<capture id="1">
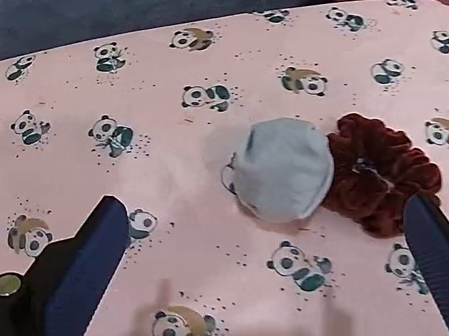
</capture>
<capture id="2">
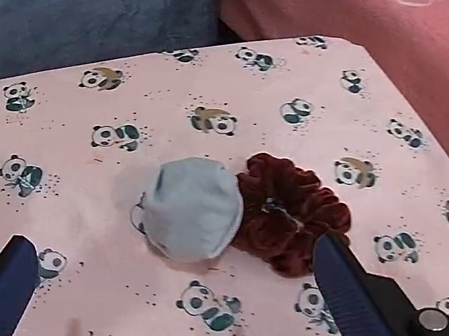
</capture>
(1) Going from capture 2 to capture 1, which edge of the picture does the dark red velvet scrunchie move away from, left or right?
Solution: Left
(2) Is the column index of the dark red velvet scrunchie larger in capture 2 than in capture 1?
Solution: No
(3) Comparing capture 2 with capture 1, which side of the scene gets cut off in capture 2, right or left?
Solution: Left
